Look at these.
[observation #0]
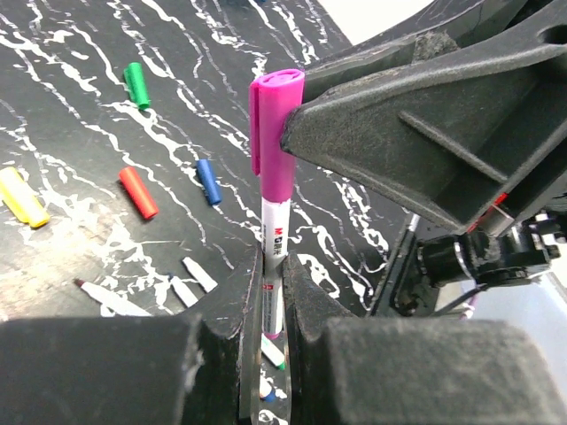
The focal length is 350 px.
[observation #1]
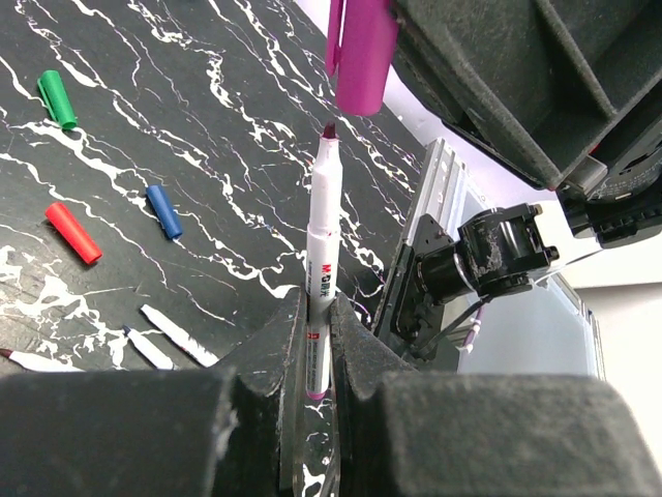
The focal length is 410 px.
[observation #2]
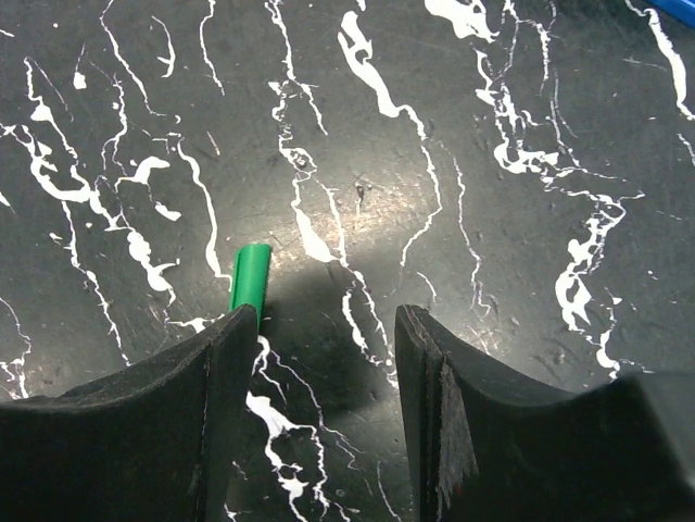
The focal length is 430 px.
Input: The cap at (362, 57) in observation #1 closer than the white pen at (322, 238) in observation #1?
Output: yes
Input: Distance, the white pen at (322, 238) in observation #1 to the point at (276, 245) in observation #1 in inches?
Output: 10.2 inches
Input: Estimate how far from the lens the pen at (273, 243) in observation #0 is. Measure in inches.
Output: 5.2 inches
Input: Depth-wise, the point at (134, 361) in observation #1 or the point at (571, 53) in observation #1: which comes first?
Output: the point at (571, 53) in observation #1
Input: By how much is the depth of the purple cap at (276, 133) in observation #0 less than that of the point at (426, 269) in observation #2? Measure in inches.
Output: 3.8 inches
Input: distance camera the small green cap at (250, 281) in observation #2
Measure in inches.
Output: 7.0 inches
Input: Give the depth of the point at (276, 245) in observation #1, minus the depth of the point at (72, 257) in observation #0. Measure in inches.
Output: 5.3 inches
